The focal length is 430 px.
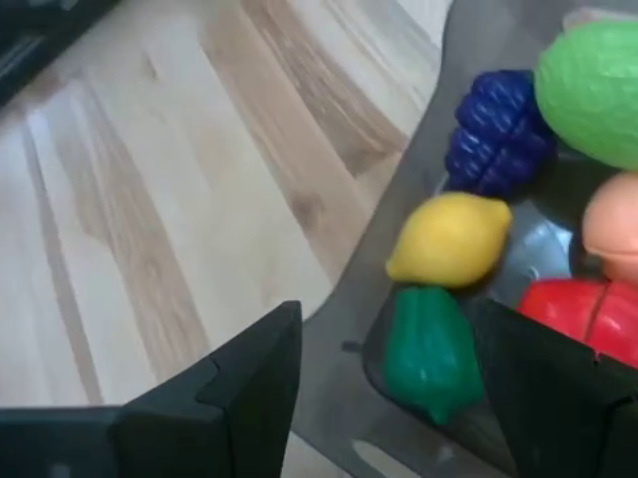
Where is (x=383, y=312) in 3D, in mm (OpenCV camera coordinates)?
(35, 40, 232)

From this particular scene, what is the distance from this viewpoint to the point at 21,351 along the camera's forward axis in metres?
0.339

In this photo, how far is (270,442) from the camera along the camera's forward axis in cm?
7.7

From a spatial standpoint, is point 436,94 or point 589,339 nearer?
point 589,339

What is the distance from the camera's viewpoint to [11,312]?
0.355 metres

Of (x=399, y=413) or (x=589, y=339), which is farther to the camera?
(x=399, y=413)

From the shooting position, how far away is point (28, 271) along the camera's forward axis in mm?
358

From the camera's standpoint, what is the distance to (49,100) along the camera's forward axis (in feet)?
1.326

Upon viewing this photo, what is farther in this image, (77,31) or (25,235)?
(77,31)

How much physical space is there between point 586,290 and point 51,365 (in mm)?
347

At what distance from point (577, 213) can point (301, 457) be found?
0.193 meters

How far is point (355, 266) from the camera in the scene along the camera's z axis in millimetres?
249

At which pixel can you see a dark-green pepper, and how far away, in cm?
(425,352), 17.4 cm

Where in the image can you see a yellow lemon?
(449,239)

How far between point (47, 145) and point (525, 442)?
0.433 meters

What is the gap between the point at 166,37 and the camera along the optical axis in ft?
1.190

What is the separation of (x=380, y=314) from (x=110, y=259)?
20.9 cm

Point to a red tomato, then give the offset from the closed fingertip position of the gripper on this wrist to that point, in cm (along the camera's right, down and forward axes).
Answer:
(605, 325), offset (8.4, 1.2, 3.7)

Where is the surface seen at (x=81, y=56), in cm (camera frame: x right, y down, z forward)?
(-21.4, -16.5, 40.2)

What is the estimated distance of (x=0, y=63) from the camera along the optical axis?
41.6 centimetres
